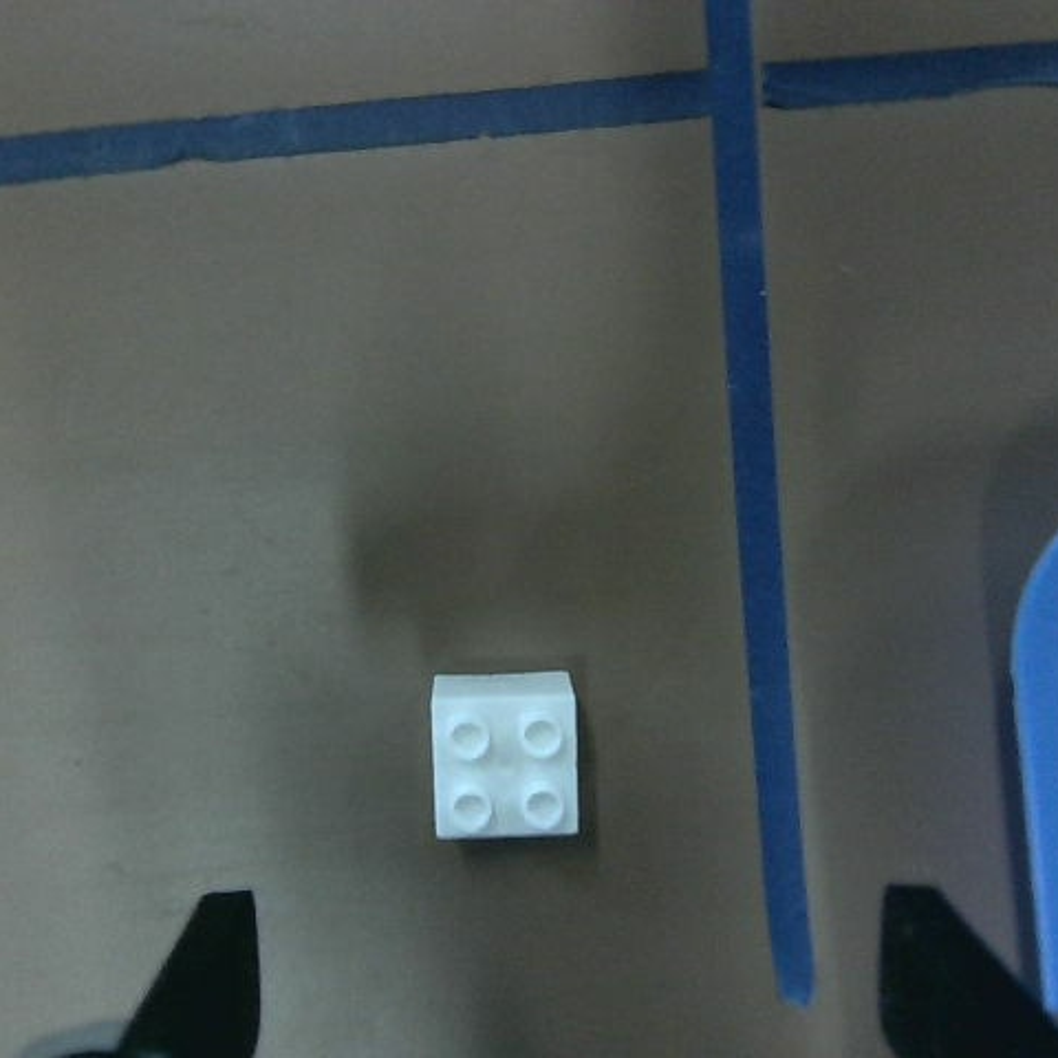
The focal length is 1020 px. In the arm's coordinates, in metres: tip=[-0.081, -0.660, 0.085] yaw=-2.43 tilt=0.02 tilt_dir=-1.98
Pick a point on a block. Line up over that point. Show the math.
Block: pixel (508, 754)
Where the gripper would land: (547, 761)
Error right in the picture ≈ -0.008 m
Error up in the picture ≈ 0.002 m
Picture right, in the arm's axes = (cos(yaw), sin(yaw)) = (cos(-2.43), sin(-2.43)) = (-0.757, -0.653)
Picture up, in the arm's axes = (-sin(yaw), cos(yaw)) = (0.653, -0.757)
Move = error right · picture right + error up · picture up = -0.008 · (-0.757, -0.653) + 0.002 · (0.653, -0.757) = (0.007, 0.004) m
Goal = tip + move = (-0.081, -0.660) + (0.007, 0.004) = (-0.074, -0.656) m
Distance to move = √(0.007² + 0.004²) = 0.008 m
Lined up to begin with (within 0.02 m)? 0.008 < 0.02, so yes
